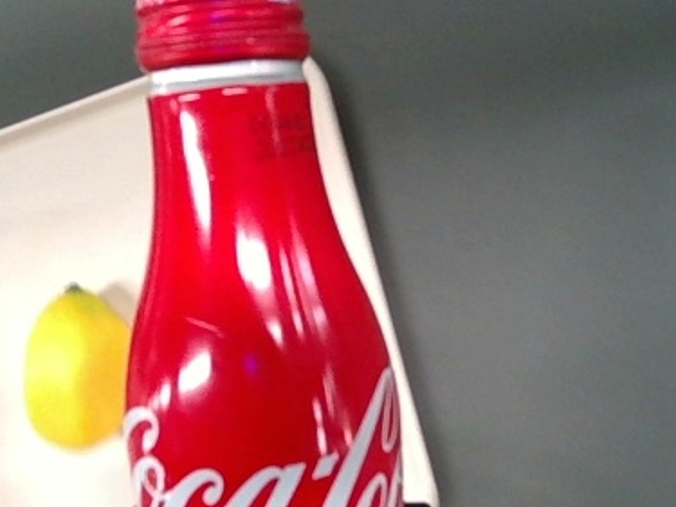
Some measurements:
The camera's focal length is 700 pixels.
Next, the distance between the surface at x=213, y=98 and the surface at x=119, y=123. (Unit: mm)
Approximately 286 mm.
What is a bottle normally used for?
Holding drinks
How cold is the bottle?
I can't tell its temperature from a photo.
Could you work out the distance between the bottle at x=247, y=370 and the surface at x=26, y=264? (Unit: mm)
Approximately 325 mm.
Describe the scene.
A shiny red Coca-Cola bottle fills much of the view, in front of a cream-coloured tray. A yellow, lemon-like object sits on the tray to the left. The tray rests on a plain dark grey surface.
